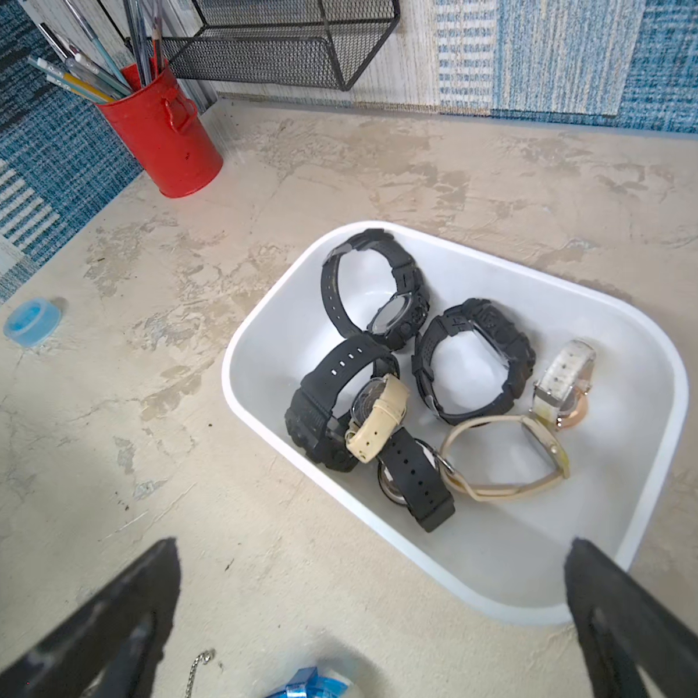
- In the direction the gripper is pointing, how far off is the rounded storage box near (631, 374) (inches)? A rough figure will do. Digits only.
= 5
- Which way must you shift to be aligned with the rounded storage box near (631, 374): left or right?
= right
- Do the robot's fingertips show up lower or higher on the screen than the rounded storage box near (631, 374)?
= lower
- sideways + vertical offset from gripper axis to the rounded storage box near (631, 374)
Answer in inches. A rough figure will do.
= 6 to the right, 1 down
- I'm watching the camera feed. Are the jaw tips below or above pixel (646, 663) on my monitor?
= above
